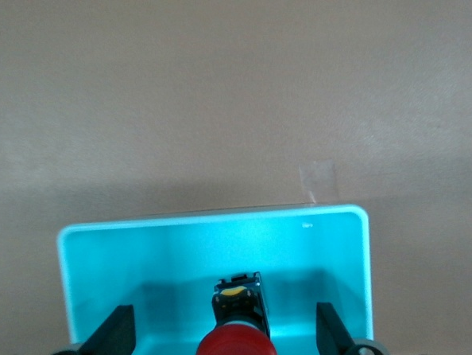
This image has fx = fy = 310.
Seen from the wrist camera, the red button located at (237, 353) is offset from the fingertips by 0.006 metres to the right.
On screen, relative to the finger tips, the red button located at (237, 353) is lower.
